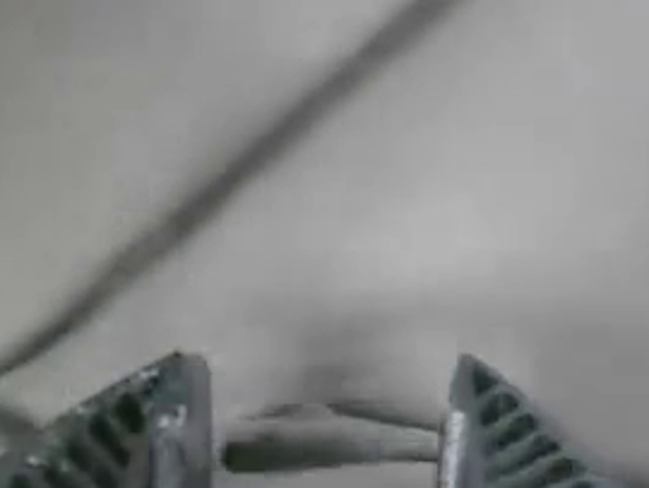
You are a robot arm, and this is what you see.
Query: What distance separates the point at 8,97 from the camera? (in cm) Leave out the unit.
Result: 16.6
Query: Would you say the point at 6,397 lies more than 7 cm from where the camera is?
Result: yes
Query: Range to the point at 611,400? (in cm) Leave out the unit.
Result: 19.7
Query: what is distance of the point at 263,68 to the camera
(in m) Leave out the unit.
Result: 0.171
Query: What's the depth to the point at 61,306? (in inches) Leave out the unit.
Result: 6.6
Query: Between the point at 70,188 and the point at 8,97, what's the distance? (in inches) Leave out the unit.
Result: 0.7
